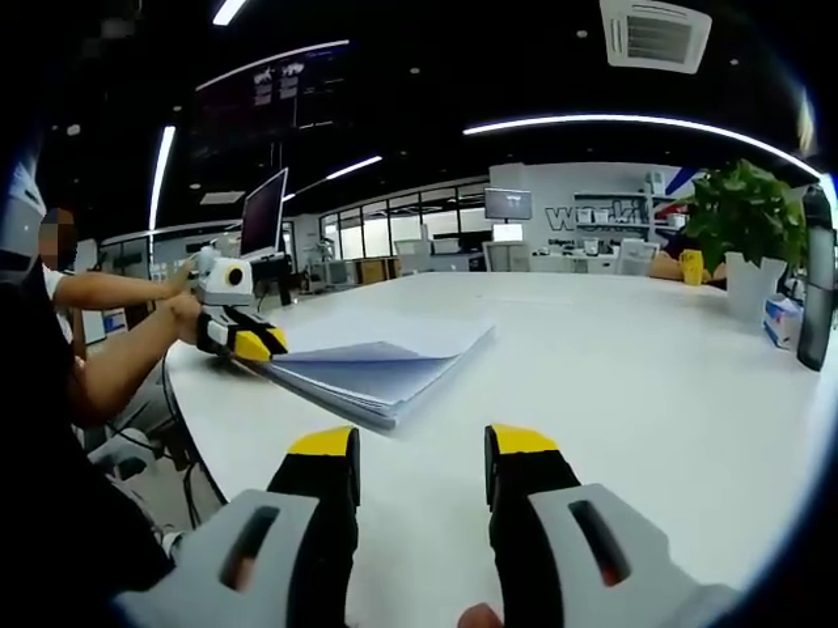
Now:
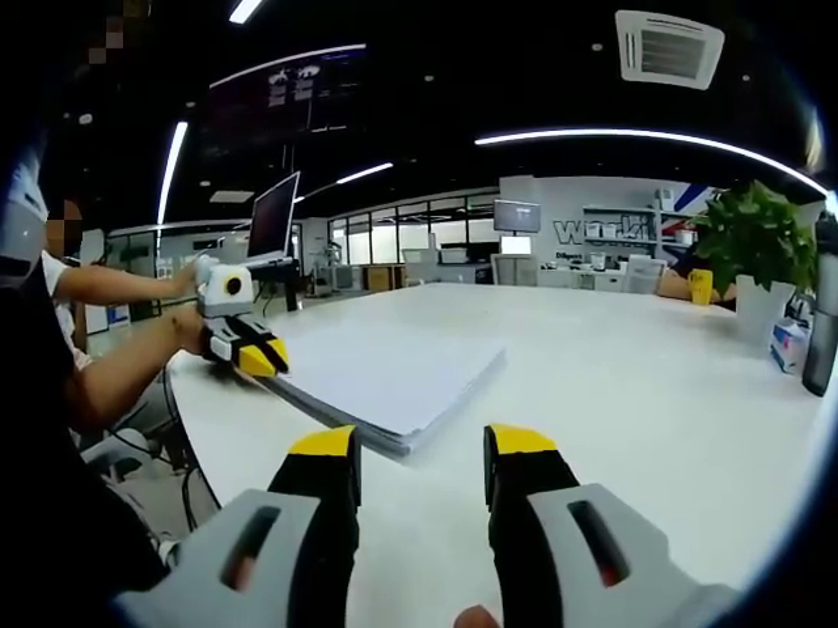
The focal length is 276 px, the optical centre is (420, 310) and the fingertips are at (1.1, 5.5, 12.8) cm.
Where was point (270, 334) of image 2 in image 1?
[268, 324]
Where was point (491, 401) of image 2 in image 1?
[483, 379]
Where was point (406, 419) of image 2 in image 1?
[394, 394]
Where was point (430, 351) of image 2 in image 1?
[420, 332]
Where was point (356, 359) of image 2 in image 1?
[348, 342]
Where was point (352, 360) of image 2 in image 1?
[344, 344]
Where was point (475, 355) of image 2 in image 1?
[467, 334]
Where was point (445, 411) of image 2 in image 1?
[434, 381]
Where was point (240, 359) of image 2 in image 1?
[236, 343]
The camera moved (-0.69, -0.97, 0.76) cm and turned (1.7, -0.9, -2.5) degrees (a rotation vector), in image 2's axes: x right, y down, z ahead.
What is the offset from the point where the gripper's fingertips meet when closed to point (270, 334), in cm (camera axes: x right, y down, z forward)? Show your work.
Match in image 1: (268, 324)
Lens distortion: too large to triangulate
Depth ≈ 29.2 cm
Right of the camera ≈ -17.8 cm
Down from the camera ≈ 2.9 cm
Offset = (right, down, depth) - fingertips = (-17.8, 2.9, 29.2) - (1.1, 5.5, 12.8) = (-18.9, -2.6, 16.4) cm
Between the fingers? no
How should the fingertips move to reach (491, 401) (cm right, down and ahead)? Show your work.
Match in image 1: (483, 379)
Lens distortion: too large to triangulate
Depth ≈ 24.2 cm
Right of the camera ≈ 6.7 cm
Down from the camera ≈ 8.5 cm
Offset = (right, down, depth) - fingertips = (6.7, 8.5, 24.2) - (1.1, 5.5, 12.8) = (5.6, 3.0, 11.4) cm
Between the fingers? no
